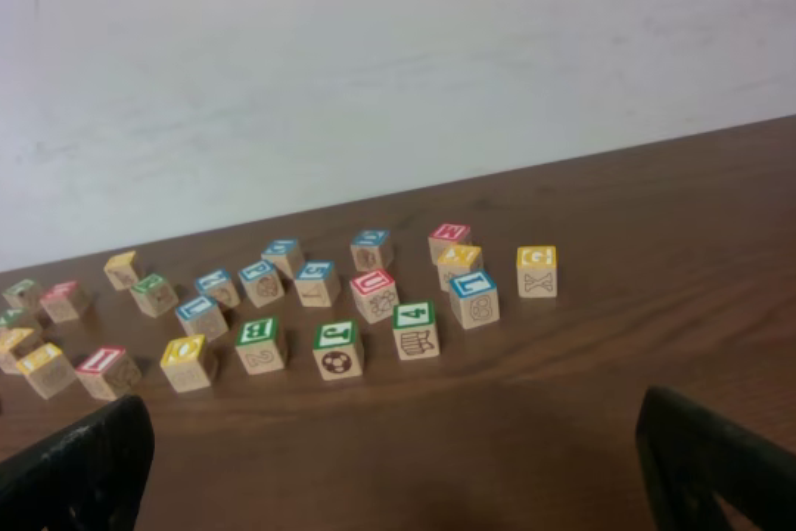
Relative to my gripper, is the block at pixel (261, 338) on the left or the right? Pretty sure it's left.
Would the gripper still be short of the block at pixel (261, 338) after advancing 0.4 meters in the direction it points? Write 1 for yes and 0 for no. 0
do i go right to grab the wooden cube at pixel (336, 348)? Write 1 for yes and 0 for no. 0
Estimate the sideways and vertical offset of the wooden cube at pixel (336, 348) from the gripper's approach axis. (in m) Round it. It's 0.04 meters to the left and 0.12 meters down in the gripper's frame.
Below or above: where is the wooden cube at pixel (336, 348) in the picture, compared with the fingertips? In the picture, the wooden cube at pixel (336, 348) is above the fingertips.
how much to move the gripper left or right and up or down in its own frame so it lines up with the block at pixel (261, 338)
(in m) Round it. To line the gripper up with the block at pixel (261, 338) in its own frame, it should move 0.10 meters to the left and 0.13 meters down.
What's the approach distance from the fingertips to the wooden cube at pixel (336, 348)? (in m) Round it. Still 0.21 meters.
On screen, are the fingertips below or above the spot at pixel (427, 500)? The fingertips appear above the spot at pixel (427, 500) in the image.
